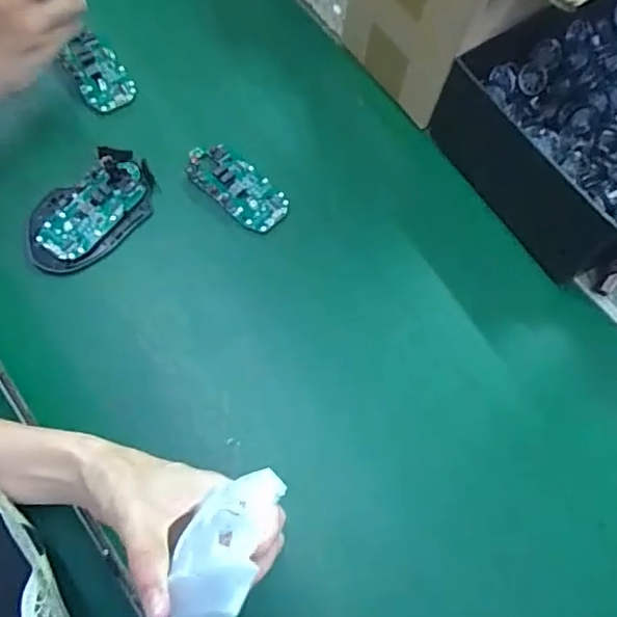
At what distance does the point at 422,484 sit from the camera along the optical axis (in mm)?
546

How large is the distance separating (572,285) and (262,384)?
29.3 cm

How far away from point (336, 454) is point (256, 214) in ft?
0.81

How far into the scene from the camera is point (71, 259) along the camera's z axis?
450 millimetres

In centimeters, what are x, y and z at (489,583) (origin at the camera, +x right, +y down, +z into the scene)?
(15.9, 24.1, 50.6)

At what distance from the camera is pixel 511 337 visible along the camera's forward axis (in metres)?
0.50

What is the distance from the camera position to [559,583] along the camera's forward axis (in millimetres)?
485

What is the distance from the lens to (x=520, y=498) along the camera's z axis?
1.689ft

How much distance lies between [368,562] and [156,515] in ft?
0.99

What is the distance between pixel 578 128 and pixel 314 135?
0.742 ft

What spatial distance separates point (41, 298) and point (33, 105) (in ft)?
0.56

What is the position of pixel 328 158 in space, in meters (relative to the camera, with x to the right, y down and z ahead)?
(0.018, -0.137, 0.527)

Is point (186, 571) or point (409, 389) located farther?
point (409, 389)

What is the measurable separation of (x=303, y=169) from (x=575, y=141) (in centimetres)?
23.1

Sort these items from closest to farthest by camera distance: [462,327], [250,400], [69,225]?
[69,225] < [462,327] < [250,400]

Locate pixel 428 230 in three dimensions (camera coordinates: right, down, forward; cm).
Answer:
(10.6, -6.9, 50.9)

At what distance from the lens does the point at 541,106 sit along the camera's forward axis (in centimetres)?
49.0

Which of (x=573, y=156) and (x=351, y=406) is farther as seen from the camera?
(x=351, y=406)

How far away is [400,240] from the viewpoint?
1.657 ft

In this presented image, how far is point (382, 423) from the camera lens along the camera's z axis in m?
0.56

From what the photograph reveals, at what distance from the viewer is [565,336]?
1.588 ft

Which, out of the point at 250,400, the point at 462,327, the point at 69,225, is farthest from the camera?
the point at 250,400

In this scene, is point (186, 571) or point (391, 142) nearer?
point (186, 571)
